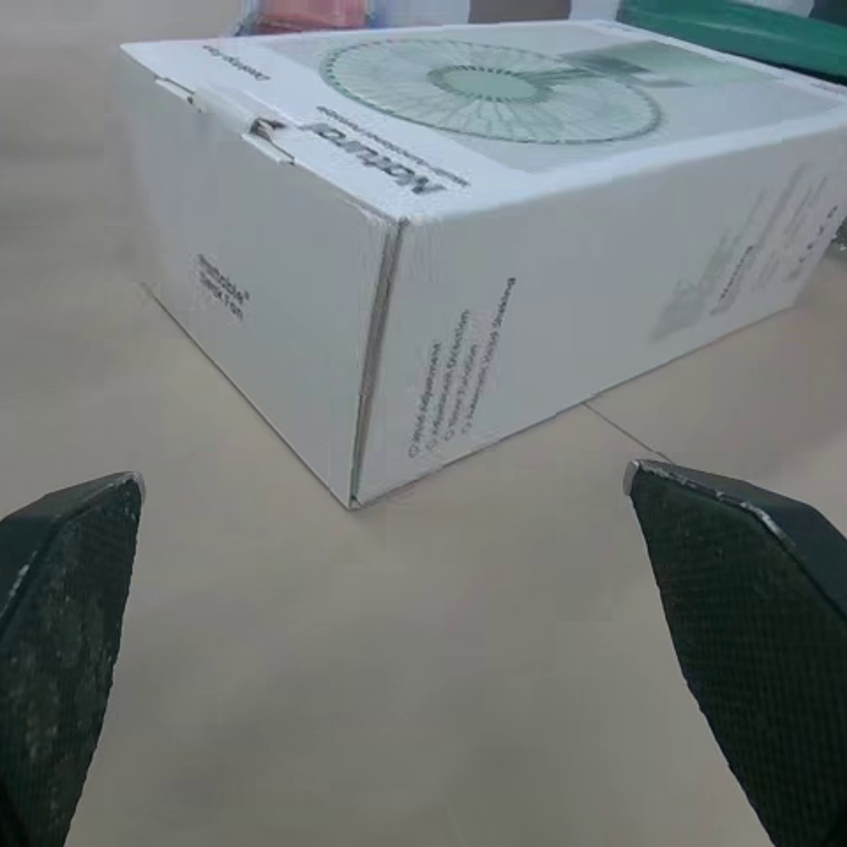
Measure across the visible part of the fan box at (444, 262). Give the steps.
True size ≈ 28.2 cm
Endpoints: (145, 281), (832, 239)
Size in pixels = √((832 - 145)² + (281 - 239)²) = 688 px
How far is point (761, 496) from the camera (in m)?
0.08
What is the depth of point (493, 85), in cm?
22.6
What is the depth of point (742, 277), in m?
0.26
